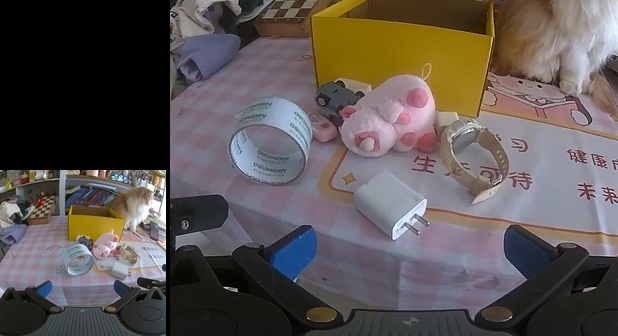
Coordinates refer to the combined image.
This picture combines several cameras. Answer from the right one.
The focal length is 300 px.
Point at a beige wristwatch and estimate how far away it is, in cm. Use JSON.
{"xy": [475, 157], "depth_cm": 34.2}
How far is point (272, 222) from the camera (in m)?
0.272
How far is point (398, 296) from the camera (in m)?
0.305
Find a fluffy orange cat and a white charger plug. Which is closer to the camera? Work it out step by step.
Fluffy orange cat: at (567, 7), depth: about 37.3 cm
White charger plug: at (391, 205), depth: about 25.3 cm
Depths: 25.3 < 37.3
Closer to the camera: white charger plug
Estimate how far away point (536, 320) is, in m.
0.051
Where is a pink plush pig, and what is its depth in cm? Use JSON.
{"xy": [391, 121], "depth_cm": 30.1}
